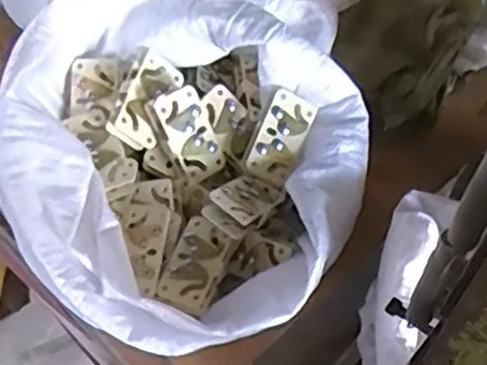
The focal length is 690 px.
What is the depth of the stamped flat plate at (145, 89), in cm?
59.9
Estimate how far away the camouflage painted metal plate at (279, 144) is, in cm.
61.0
